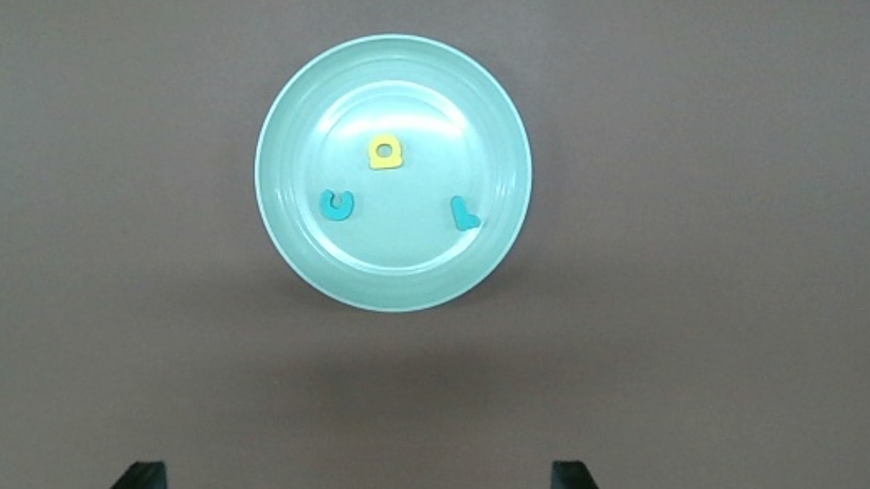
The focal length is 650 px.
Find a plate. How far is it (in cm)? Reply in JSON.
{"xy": [394, 154], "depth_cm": 48.0}
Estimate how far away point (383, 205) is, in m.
0.485
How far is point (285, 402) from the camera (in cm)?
50.7
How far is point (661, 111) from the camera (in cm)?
48.0
